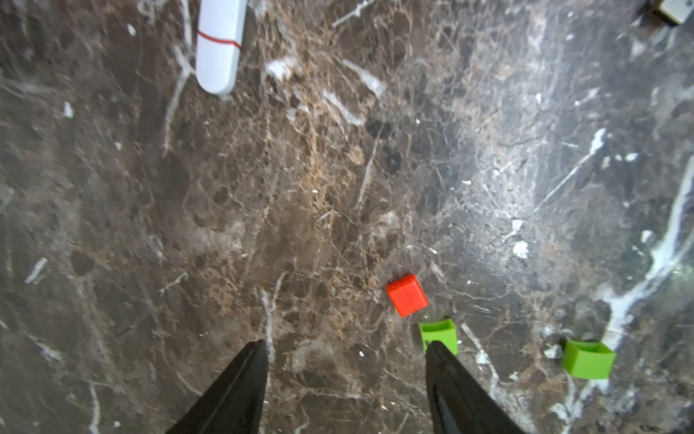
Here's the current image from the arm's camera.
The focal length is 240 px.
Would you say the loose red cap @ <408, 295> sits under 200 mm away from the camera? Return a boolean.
true

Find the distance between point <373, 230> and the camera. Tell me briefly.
132 mm from the camera.

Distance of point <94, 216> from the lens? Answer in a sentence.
The camera is 145 mm from point <94, 216>.

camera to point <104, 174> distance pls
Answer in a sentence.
Point <104, 174> sits about 139 mm away.

